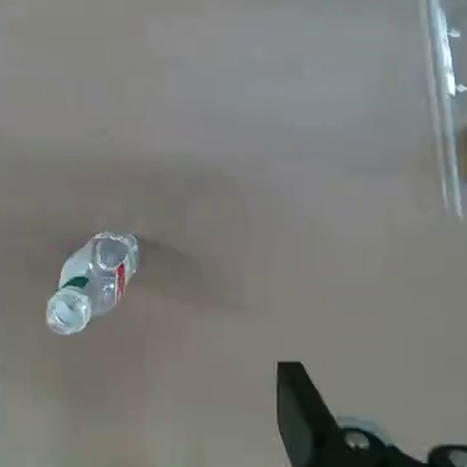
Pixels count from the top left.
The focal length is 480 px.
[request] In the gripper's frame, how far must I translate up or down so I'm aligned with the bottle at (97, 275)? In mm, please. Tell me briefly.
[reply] Move 61 millimetres down.
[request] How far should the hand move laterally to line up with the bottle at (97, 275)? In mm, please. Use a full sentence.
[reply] Measured sideways from the fingers, the position of the bottle at (97, 275) is 62 millimetres left.
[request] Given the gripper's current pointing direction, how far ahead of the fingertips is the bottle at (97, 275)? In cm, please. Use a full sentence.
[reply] The approach-axis offset between the TCP and the bottle at (97, 275) is 32.0 centimetres.
